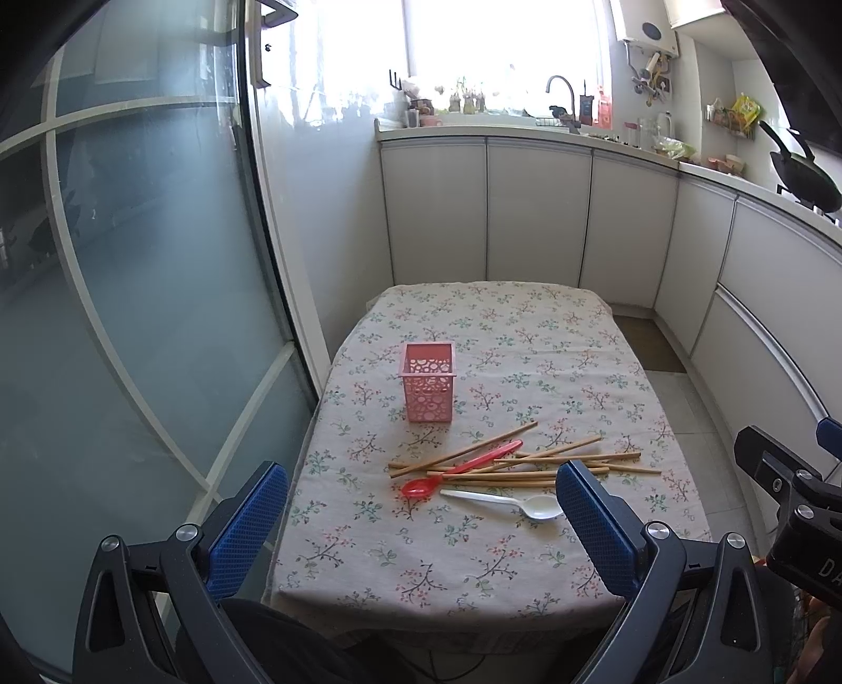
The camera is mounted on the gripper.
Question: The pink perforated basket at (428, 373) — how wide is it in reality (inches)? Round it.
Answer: 3in

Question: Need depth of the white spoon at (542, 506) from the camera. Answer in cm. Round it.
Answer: 37cm

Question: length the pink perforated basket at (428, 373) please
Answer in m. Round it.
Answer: 0.12m

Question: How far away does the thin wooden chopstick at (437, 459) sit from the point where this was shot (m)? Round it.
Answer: 0.44m

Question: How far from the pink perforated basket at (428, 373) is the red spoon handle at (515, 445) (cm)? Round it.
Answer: 17cm

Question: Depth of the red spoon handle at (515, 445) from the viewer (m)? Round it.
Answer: 0.45m

